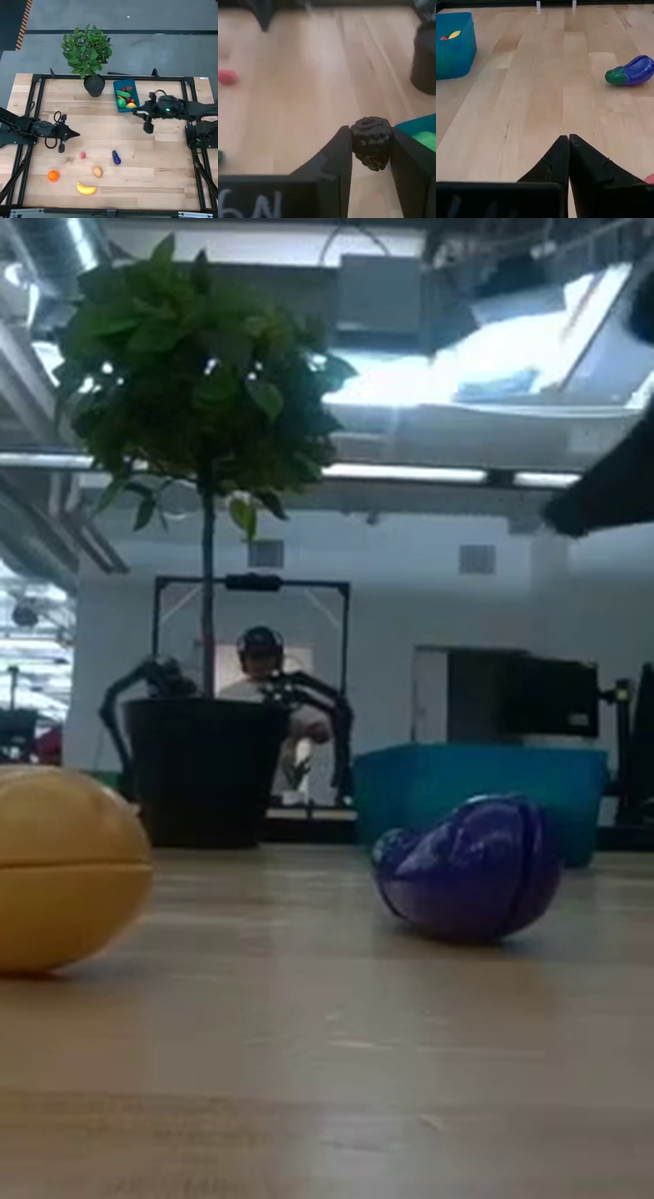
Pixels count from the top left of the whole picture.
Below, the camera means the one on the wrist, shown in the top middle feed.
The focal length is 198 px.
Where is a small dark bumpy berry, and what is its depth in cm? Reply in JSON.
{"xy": [370, 142], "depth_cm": 10.3}
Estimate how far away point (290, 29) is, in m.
0.479
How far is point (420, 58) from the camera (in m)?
0.334
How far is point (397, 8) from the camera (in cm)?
59.1
